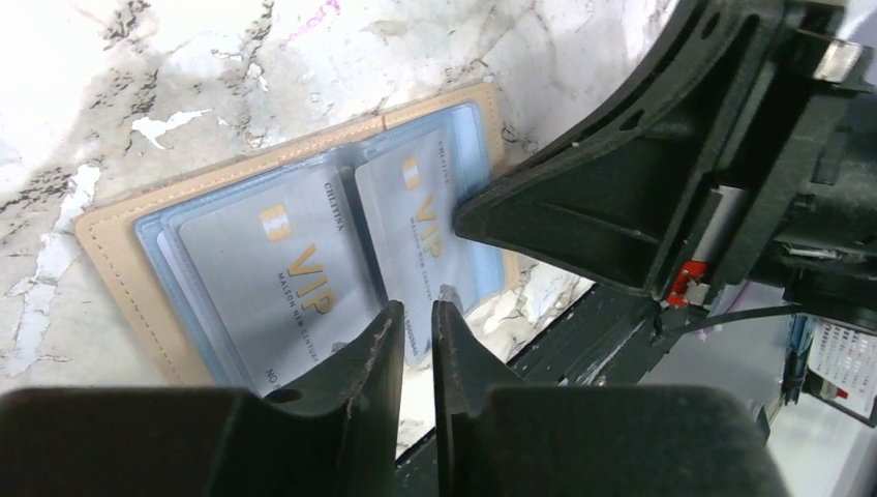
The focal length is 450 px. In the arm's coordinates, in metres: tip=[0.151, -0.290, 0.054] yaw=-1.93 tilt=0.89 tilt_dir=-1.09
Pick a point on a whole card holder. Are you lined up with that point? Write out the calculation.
Whole card holder: pixel (108, 235)
Where the gripper would land if lowered vertically: (359, 281)
Error right in the picture ~ -0.078 m
Error up in the picture ~ 0.029 m
Picture right, in the arm's axes = (cos(yaw), sin(yaw)) = (cos(-1.93), sin(-1.93)) = (-0.352, -0.936)
Picture up, in the arm's axes = (-sin(yaw), cos(yaw)) = (0.936, -0.352)
Move = error right * picture right + error up * picture up = -0.078 * (-0.352, -0.936) + 0.029 * (0.936, -0.352) = (0.055, 0.063) m
Target = tip + move = (0.151, -0.290) + (0.055, 0.063) = (0.206, -0.227) m
Length of the move = sqrt(0.055**2 + 0.063**2) = 0.084 m
Lined up (within 0.02 m)? 0.084 >= 0.02, so no
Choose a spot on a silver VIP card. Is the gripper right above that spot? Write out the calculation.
Silver VIP card: pixel (272, 247)
Where the gripper would land if lowered vertically: (359, 281)
Error right in the picture ~ -0.033 m
Error up in the picture ~ 0.019 m
Picture right, in the arm's axes = (cos(yaw), sin(yaw)) = (cos(-1.93), sin(-1.93)) = (-0.352, -0.936)
Picture up, in the arm's axes = (-sin(yaw), cos(yaw)) = (0.936, -0.352)
Move = error right * picture right + error up * picture up = -0.033 * (-0.352, -0.936) + 0.019 * (0.936, -0.352) = (0.029, 0.024) m
Target = tip + move = (0.151, -0.290) + (0.029, 0.024) = (0.180, -0.266) m
Length of the move = sqrt(0.029**2 + 0.024**2) = 0.038 m
Lined up (within 0.02 m)? 0.038 >= 0.02, so no
